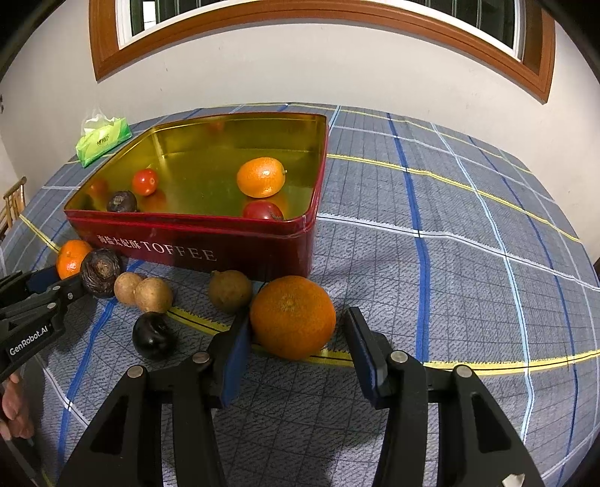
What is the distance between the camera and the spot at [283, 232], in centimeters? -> About 10.9 centimeters from the camera.
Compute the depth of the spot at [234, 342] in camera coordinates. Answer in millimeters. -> Its depth is about 85 millimeters.
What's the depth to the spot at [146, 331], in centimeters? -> The camera is 9.8 centimeters from the spot at [146, 331].
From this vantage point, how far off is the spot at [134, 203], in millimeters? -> I'd estimate 179 millimeters.
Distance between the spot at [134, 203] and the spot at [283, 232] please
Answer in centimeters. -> Around 17.3 centimeters, point to point.
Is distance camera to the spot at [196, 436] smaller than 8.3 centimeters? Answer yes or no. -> yes
